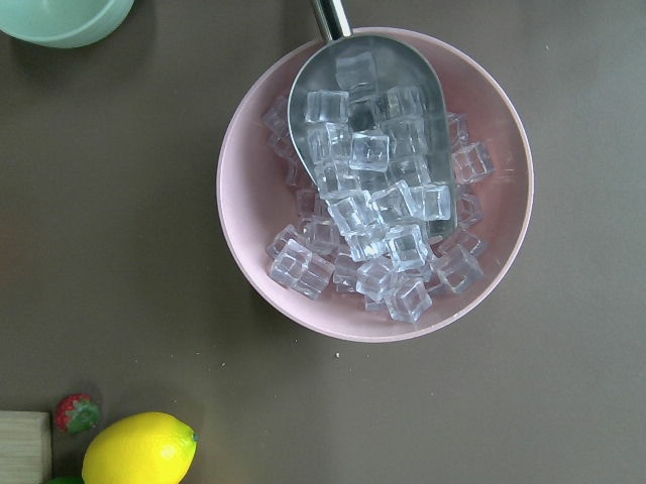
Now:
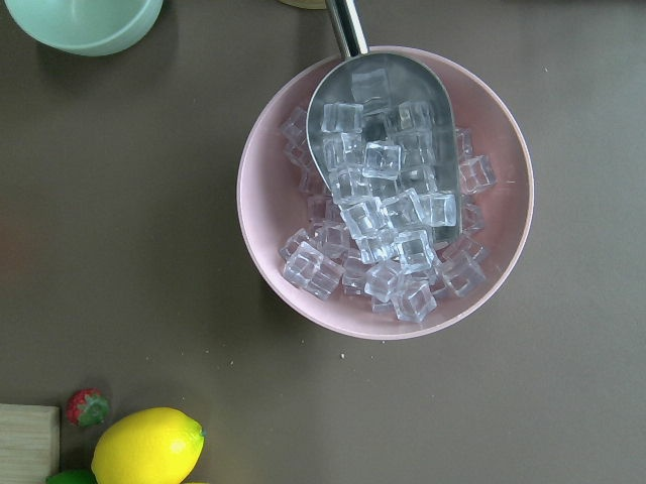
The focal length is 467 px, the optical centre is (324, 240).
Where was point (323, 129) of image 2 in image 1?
[307, 119]
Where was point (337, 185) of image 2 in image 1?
[323, 178]
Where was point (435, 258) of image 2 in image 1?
[430, 253]
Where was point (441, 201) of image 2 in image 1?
[434, 193]
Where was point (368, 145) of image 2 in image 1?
[355, 136]
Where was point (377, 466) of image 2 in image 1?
[375, 467]
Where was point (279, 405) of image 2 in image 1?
[273, 407]
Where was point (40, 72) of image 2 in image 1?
[15, 66]
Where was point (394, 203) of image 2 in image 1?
[384, 196]
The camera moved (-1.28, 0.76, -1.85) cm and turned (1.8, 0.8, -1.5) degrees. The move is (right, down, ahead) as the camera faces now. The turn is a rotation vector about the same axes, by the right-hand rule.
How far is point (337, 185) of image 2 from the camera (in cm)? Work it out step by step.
In image 1: (323, 178)
Lens distortion: small
Without the rotation = (323, 178) rotated by (-1.8, -0.8, 1.5) degrees = (318, 193)
Disparity in x = 318 − 337 = -19 px
Pixels from centre = 318 − 324 = -6 px
Depth = (focal length × move right − pixels from centre × move ahead) ÷ disparity = (467 × (-1.28) − (-6) × (-1.85)) ÷ (-19) = (-597.76 − 11.1) ÷ (-19) = -608.86 ÷ (-19) = 32.0 cm
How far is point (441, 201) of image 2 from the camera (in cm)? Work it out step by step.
In image 1: (434, 193)
Lens distortion: small
Without the rotation = (434, 193) rotated by (-1.8, -0.8, 1.5) degrees = (428, 211)
Disparity in x = 428 − 441 = -13 px
Pixels from centre = 428 − 324 = 104 px
Depth = (focal length × move right − pixels from centre × move ahead) ÷ disparity = (467 × (-1.28) − 104 × (-1.85)) ÷ (-13) = (-597.76 − (-192.4)) ÷ (-13) = -405.36 ÷ (-13) = 31.2 cm
